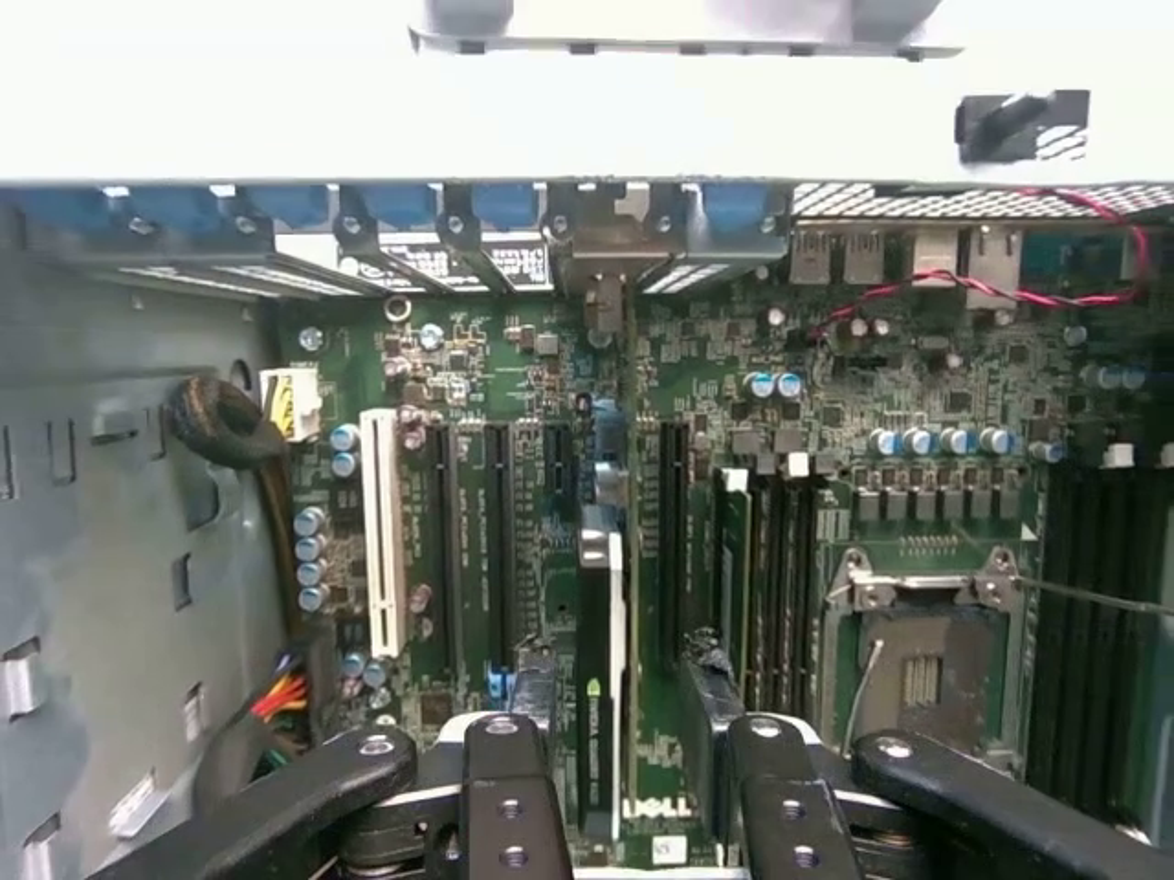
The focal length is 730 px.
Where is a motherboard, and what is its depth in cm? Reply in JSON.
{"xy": [736, 477], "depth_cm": 24.1}
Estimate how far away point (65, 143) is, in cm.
9.8
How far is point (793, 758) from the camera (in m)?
0.100
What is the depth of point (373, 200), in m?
0.127
